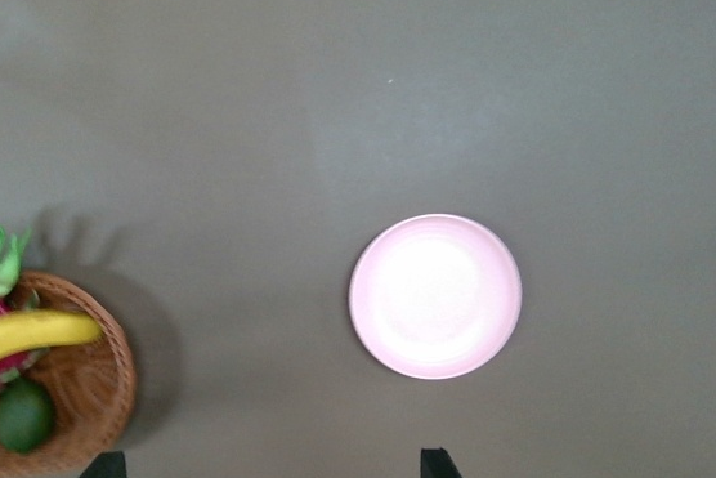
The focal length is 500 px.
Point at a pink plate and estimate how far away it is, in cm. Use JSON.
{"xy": [437, 281], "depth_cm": 59.6}
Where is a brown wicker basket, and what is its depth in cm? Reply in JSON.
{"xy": [88, 378], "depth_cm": 62.3}
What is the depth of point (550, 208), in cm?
58.5
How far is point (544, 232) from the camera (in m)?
0.589
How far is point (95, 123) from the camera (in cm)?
59.5
